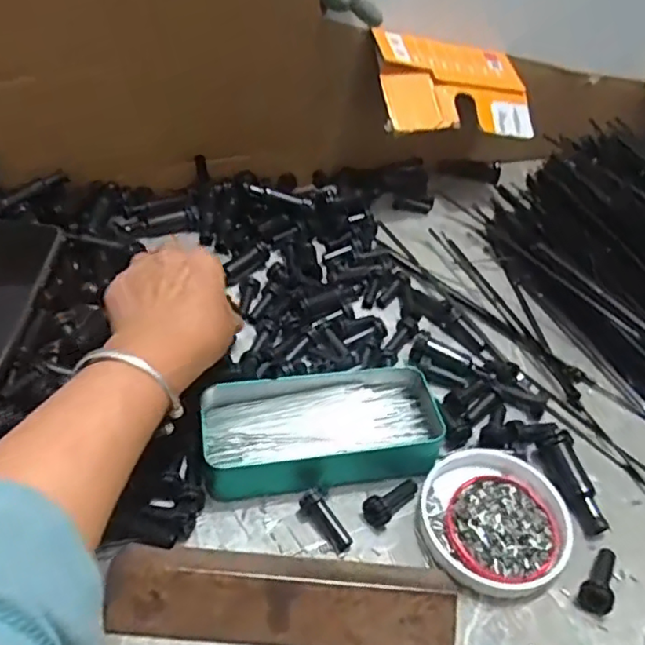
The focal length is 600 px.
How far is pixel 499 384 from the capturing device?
0.447 m

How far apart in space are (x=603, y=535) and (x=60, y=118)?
0.549m

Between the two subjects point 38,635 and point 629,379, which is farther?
point 629,379

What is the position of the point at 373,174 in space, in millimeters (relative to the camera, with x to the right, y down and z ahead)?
(57, -166, 674)

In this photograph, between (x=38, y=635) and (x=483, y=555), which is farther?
(x=483, y=555)

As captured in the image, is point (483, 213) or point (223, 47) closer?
point (223, 47)

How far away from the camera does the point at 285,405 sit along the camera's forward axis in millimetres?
403

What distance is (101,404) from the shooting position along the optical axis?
0.261 metres

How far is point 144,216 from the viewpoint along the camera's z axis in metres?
0.568

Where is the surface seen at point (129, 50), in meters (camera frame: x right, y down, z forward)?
(-0.164, -0.231, 0.511)

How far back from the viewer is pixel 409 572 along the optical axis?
341mm

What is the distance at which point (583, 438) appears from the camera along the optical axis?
430 millimetres

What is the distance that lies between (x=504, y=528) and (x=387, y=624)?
9.6 centimetres

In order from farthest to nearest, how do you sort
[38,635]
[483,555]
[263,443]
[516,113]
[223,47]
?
[516,113] → [223,47] → [263,443] → [483,555] → [38,635]

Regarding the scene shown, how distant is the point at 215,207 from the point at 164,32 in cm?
15.9

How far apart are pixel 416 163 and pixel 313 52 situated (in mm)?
196

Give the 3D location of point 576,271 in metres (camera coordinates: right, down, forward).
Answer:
(0.215, -0.044, 0.509)

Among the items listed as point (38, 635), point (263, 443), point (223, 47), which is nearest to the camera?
point (38, 635)

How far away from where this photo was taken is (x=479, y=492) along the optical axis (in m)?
0.379

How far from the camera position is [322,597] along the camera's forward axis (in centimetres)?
31.3

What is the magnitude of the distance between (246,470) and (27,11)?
405mm

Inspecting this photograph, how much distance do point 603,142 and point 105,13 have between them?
47.7cm

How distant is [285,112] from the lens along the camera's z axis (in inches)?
22.74
